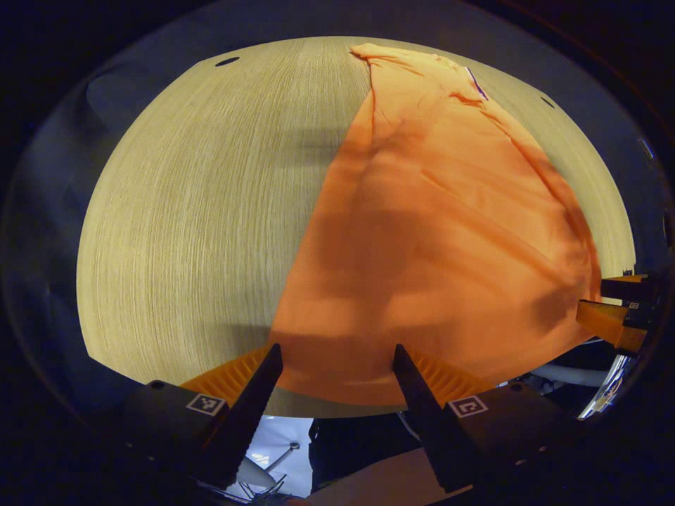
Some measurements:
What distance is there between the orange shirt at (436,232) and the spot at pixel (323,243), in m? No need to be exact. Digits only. 0.09
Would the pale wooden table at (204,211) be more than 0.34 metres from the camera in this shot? No.
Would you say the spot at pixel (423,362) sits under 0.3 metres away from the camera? Yes.
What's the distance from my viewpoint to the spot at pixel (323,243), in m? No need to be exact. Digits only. 0.18
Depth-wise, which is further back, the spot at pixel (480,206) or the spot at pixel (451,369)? spot at pixel (480,206)
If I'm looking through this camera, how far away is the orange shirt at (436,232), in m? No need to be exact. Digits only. 0.17
